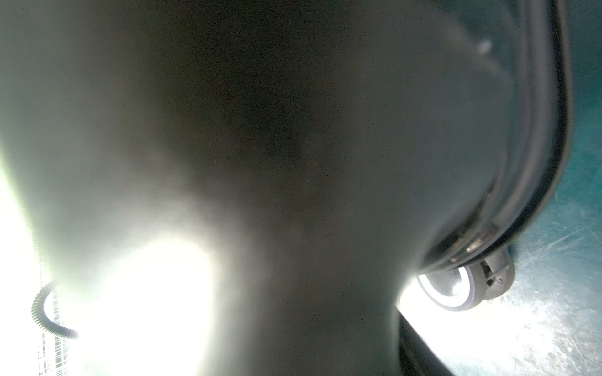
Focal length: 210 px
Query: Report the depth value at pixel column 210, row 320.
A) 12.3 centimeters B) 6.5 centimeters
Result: B
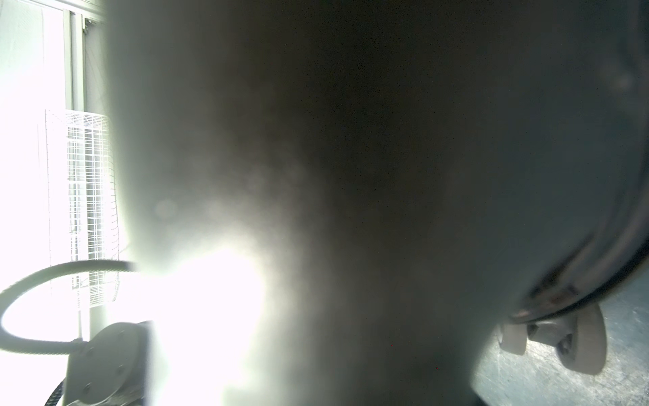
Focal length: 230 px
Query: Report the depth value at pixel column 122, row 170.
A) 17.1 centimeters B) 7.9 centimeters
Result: B
